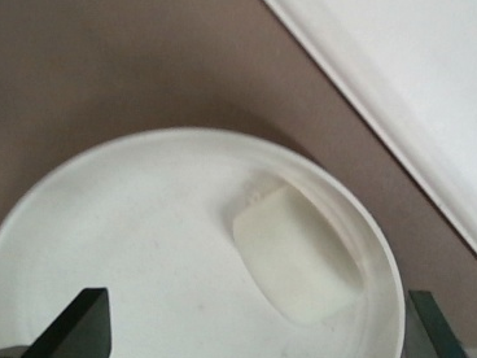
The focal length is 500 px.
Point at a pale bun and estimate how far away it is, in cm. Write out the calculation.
Location: (298, 261)
Edges: (256, 201), (334, 313)
Size in pixels = sqrt((334 - 256)**2 + (313 - 201)**2) = 136 px
Physical size ~ 6.2 cm
Distance from the camera = focal length * physical size / size in pixels = 500 * 6.2 / 136 = 22.8 cm
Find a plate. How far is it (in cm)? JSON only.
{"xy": [117, 267], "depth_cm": 24.7}
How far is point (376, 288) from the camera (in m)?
0.245
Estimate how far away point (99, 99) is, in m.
0.231
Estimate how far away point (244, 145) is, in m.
0.223
